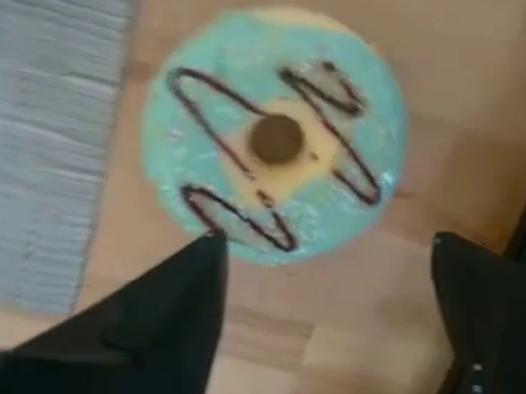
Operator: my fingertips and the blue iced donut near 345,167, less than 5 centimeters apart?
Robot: No
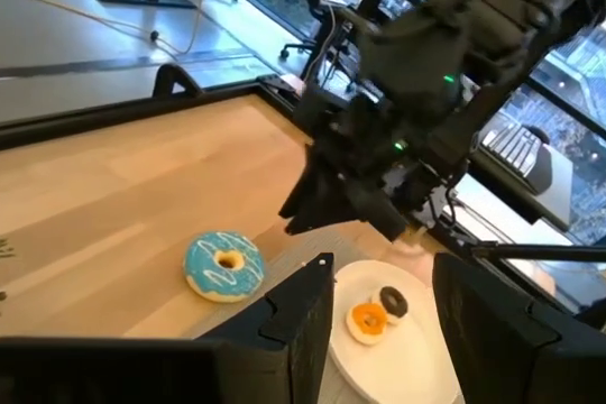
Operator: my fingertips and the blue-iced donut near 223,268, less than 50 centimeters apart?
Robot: Yes
